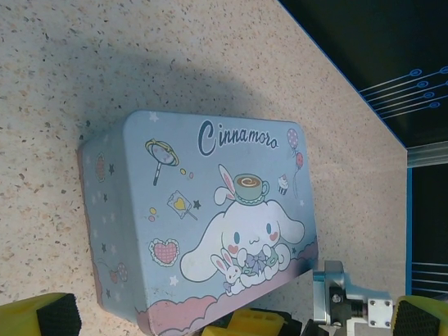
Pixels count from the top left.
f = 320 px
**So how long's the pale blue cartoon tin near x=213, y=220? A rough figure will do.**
18 centimeters

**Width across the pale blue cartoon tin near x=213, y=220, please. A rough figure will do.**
13 centimeters

